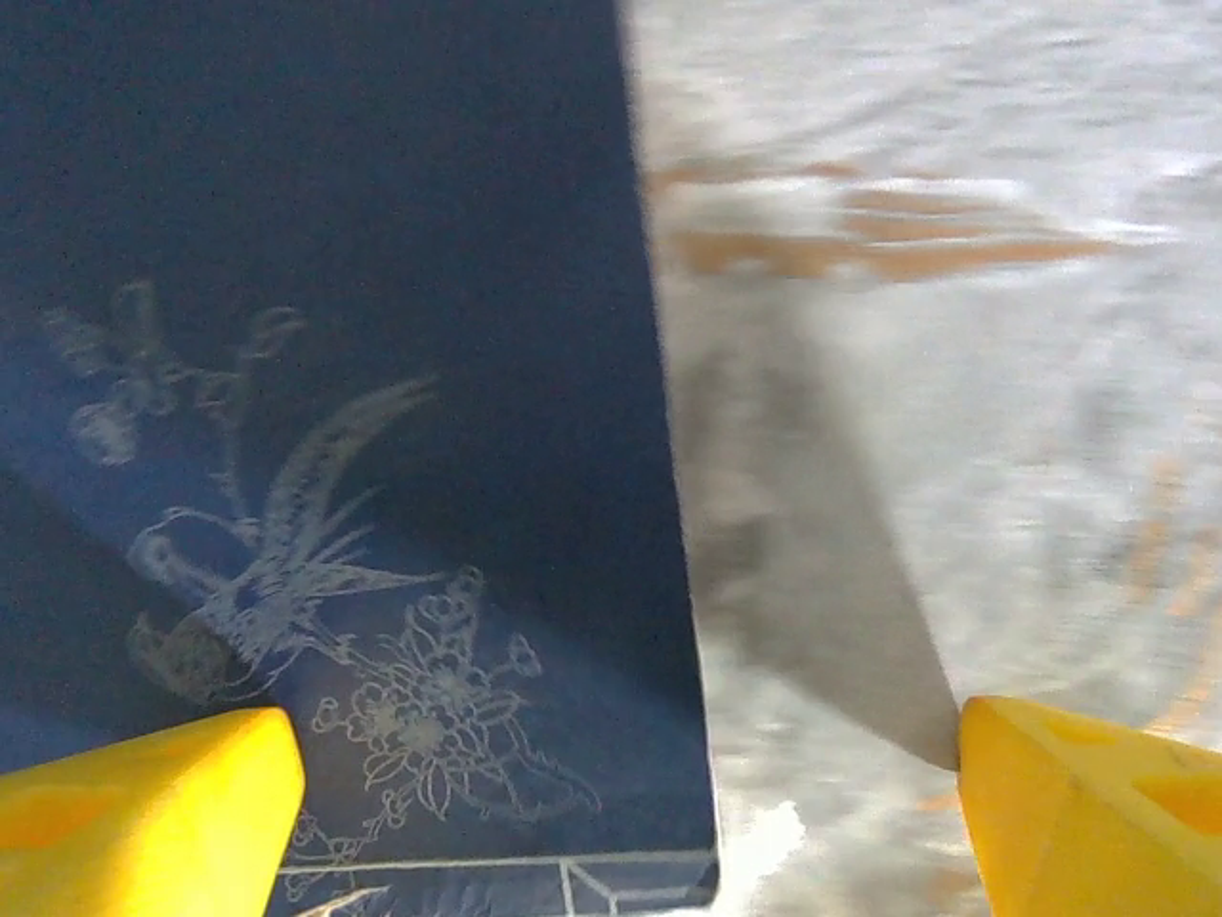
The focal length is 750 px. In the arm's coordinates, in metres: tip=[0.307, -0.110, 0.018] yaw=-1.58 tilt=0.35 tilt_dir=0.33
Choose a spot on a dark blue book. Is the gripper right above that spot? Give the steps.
Dark blue book: at (337, 447)
Spot straight below the gripper: (621, 741)
Gap right in the picture ~ -0.031 m
Gap up in the picture ~ 0.038 m
Picture right, in the arm's axes = (cos(yaw), sin(yaw)) = (cos(-1.58), sin(-1.58)) = (-0.009, -1.000)
Picture up, in the arm's axes = (-sin(yaw), cos(yaw)) = (1.000, -0.009)
Move = gap right * picture right + gap up * picture up = -0.031 * (-0.009, -1.000) + 0.038 * (1.000, -0.009) = (0.038, 0.031) m
Target = tip + move = (0.307, -0.110) + (0.038, 0.031) = (0.345, -0.079) m
Length of the move = sqrt(0.038**2 + 0.031**2) = 0.049 m
Lined up (within 0.02 m)? 0.049 >= 0.02, so no
